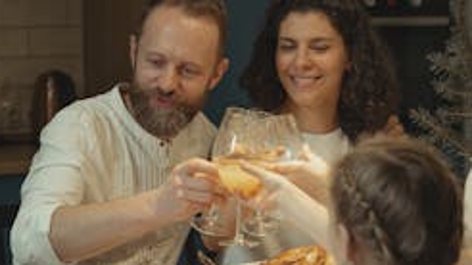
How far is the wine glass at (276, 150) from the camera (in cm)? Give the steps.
Edge pixels: (281, 114), (276, 235)
Real span ≈ 22.2 cm
Apparent span = √((281 − 276)² + (235 − 114)²) = 121 px
Focal length ≈ 1420 px
Distance = focal length × real span ÷ apparent span = 1420 × 22.2 ÷ 121 = 260.5 cm
